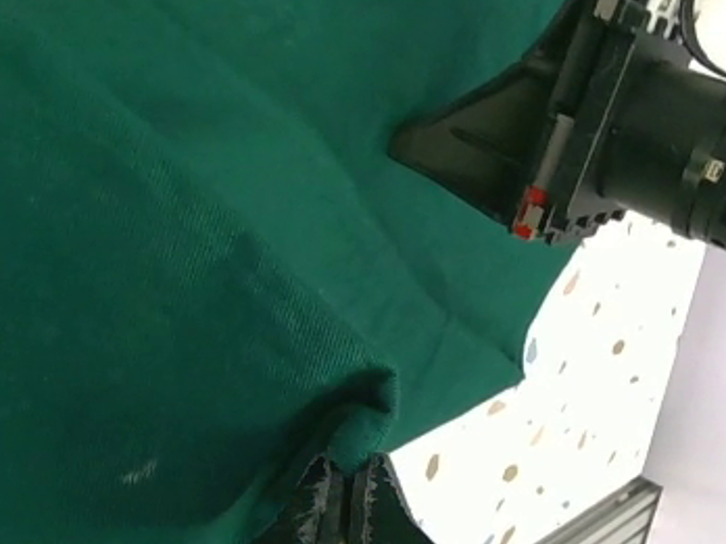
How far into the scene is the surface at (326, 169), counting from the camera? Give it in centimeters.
33.9 centimeters
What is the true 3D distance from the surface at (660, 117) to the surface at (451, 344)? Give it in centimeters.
16.3 centimeters
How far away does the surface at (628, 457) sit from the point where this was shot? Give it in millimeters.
723 millimeters
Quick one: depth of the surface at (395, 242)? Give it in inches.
15.2 inches
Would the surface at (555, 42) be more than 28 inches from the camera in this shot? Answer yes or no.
no
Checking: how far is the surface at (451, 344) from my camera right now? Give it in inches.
16.1 inches
